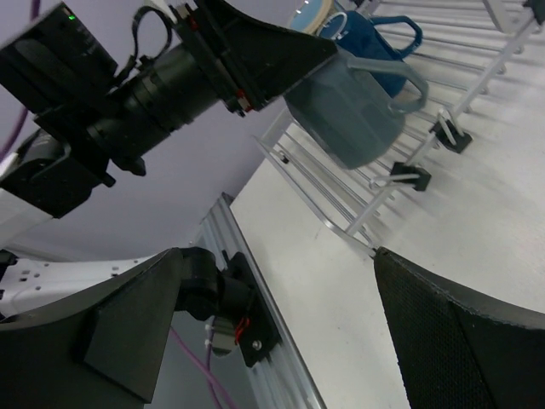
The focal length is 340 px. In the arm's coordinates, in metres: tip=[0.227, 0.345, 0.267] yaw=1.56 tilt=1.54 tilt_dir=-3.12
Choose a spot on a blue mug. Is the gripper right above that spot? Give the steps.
Blue mug: pixel (354, 33)
Going straight down, the gripper lands at: (485, 351)
Offset right in the image: about 0.024 m (as if seen from straight overhead; perspective puts the point's pixel left of the landing spot)
Offset up in the image: about 0.307 m
Image right, in the arm's axes = (cos(yaw), sin(yaw)) = (cos(1.56), sin(1.56)) = (0.011, 1.000)
Image up, in the arm's axes = (-sin(yaw), cos(yaw)) = (-1.000, 0.011)
Move = offset right * image right + offset up * image up = 0.024 * (0.011, 1.000) + 0.307 * (-1.000, 0.011) = (-0.307, 0.027) m
Goal = tip + move = (0.227, 0.345) + (-0.307, 0.027) = (-0.080, 0.372) m
Length of the move = sqrt((-0.307)^2 + 0.027^2) = 0.308 m
Lined up (within 0.02 m)? 0.308 >= 0.02, so no
